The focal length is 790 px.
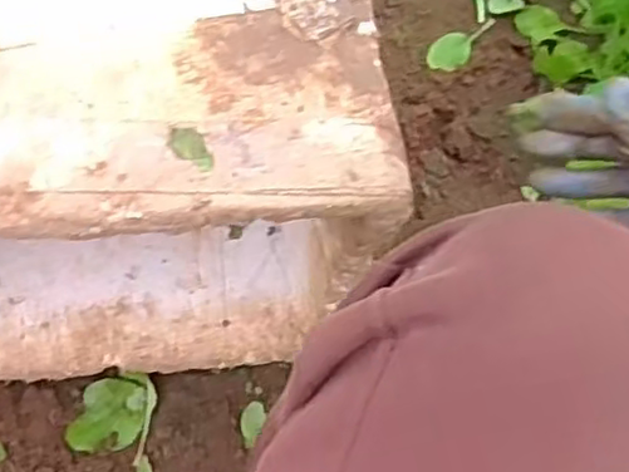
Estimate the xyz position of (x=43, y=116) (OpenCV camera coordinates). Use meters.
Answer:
(-0.149, -0.066, 0.412)

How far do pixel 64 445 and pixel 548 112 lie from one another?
1.501ft

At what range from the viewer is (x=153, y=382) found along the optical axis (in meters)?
0.68

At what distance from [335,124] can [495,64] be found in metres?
0.47

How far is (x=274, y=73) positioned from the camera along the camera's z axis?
44.4 cm

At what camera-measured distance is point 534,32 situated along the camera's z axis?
874mm

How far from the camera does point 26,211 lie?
0.39m

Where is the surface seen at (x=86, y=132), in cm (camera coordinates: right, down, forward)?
(-12.4, -5.6, 41.2)

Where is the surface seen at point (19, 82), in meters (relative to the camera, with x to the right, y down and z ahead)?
(-0.166, -0.086, 0.418)

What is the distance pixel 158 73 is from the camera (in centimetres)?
43.5

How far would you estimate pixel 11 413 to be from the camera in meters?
0.65

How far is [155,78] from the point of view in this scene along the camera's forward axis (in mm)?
433

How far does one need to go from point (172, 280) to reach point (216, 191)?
298mm

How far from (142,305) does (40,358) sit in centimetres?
9.6

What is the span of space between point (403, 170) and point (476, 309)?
0.555ft

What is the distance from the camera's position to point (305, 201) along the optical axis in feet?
1.37

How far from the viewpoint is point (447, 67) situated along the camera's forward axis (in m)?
0.85

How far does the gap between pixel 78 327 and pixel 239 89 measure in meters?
0.32
